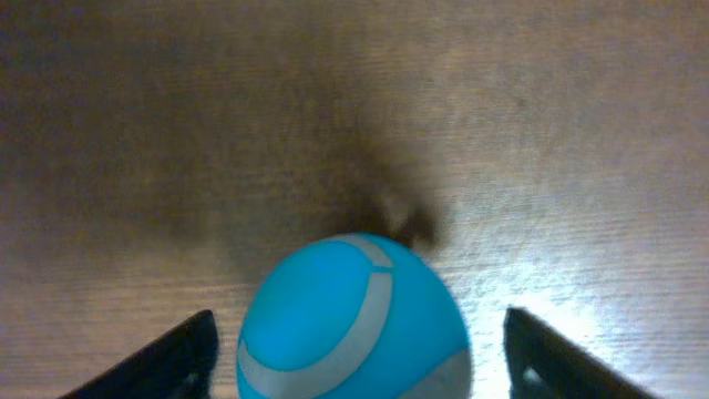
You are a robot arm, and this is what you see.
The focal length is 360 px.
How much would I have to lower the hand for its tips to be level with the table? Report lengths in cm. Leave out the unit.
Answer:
3.0
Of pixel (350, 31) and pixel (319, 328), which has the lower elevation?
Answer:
pixel (350, 31)
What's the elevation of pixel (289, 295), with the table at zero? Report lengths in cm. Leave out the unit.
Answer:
4.7
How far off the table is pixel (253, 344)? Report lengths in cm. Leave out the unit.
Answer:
4.9
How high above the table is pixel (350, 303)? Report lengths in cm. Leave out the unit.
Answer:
5.1
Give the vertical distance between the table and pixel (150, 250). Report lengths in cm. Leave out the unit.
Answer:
0.0
